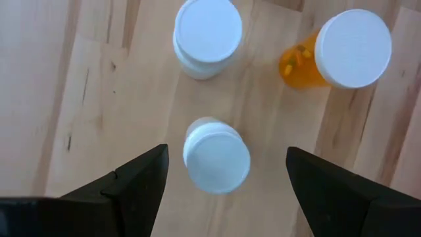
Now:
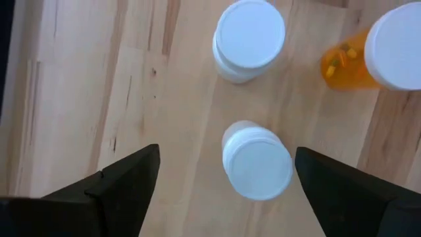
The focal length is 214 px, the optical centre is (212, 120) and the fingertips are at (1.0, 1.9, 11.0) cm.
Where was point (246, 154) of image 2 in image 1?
[207, 148]
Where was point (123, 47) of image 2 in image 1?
[80, 39]
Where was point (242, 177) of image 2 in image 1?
[203, 171]
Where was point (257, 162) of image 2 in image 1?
[217, 156]
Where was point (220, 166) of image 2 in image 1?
[181, 162]
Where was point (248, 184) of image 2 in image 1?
[209, 177]
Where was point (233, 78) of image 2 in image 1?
[195, 73]
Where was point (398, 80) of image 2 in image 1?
[344, 79]
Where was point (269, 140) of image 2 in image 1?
[228, 134]
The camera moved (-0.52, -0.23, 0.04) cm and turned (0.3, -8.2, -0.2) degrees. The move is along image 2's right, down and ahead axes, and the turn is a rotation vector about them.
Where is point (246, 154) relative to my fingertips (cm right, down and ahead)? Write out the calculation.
Match in image 1: (207, 148)
Lens distortion: small
With the camera's turn undone = (207, 148) rotated by (-0.3, 8.2, 0.2) degrees = (238, 149)
Parallax in x = 238 - 246 = -8 px, too small to triangulate
Estimated depth: about 11.6 cm
Right of the camera = (x - centre x) * depth / focal length = (246 - 212) * 11.6 / 214 = 1.8 cm
Down from the camera = (y - centre y) * depth / focal length = (154 - 120) * 11.6 / 214 = 1.8 cm
From the fingertips = (right, down, depth) - fingertips = (1.8, 1.8, 11.6) - (1.0, 1.9, 11.0) = (0.8, -0.1, 0.6) cm
If I closed now, would that point be between the fingertips? maybe
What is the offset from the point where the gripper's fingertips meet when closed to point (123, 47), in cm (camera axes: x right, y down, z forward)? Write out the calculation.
Match in image 1: (80, 39)
Lens distortion: small
With the camera's turn undone = (80, 39) rotated by (-0.3, 8.2, 0.2) degrees = (120, 46)
Parallax in x = 120 - 123 = -3 px, too small to triangulate
Estimated depth: about 18.1 cm
Right of the camera = (x - centre x) * depth / focal length = (123 - 212) * 18.1 / 214 = -7.5 cm
Down from the camera = (y - centre y) * depth / focal length = (47 - 120) * 18.1 / 214 = -6.2 cm
From the fingertips = (right, down, depth) - fingertips = (-7.5, -6.2, 18.1) - (1.0, 1.9, 11.0) = (-8.5, -8.1, 7.1) cm
If I closed now, would that point be between the fingertips? no
